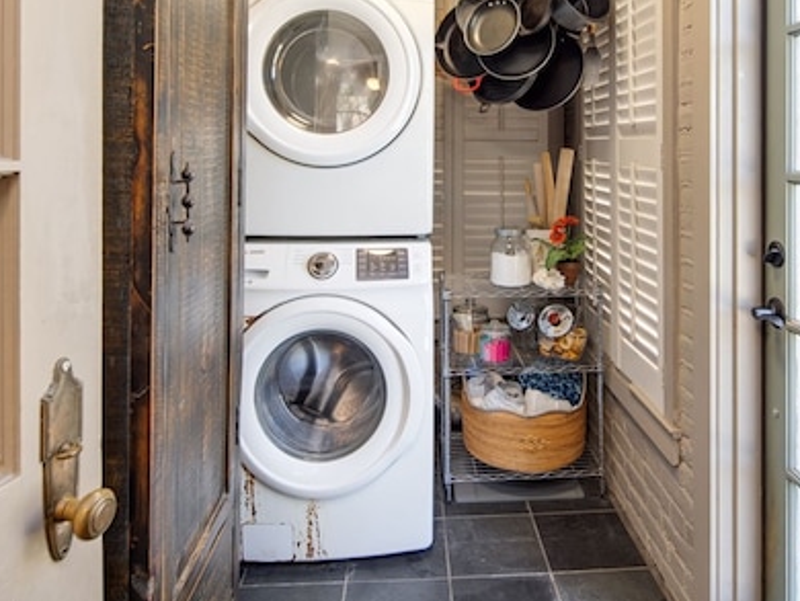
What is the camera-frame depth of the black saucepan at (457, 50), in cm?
250.8
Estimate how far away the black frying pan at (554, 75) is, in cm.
250.5
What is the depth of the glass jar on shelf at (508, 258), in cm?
249.2
